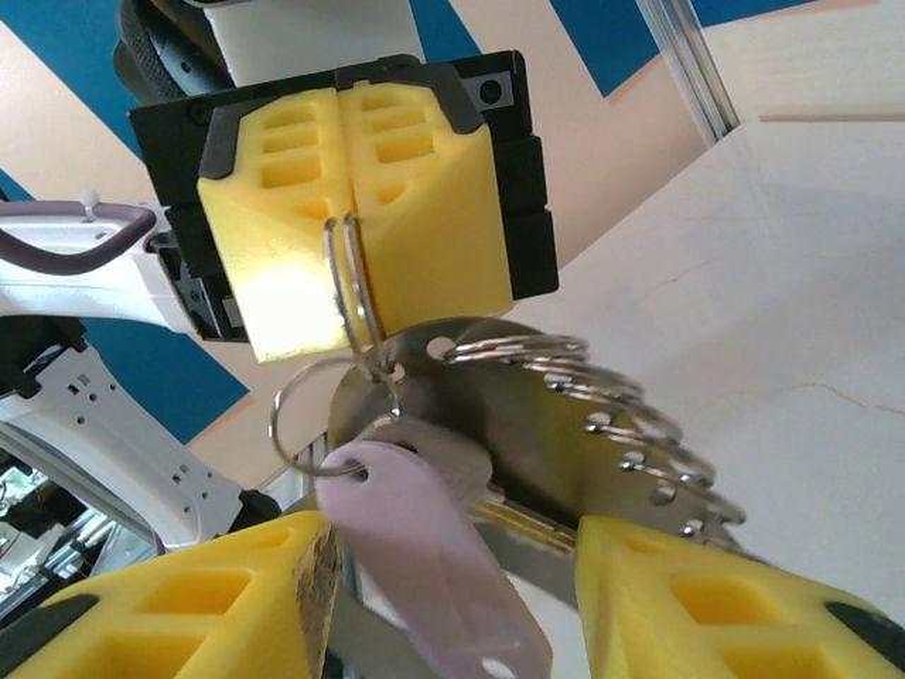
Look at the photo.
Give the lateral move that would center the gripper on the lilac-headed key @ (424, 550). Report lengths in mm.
Left: 5 mm
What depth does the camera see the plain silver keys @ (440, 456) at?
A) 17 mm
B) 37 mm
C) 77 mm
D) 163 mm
C
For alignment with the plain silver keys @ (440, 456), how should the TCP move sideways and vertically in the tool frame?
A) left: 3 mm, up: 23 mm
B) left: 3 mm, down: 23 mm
A
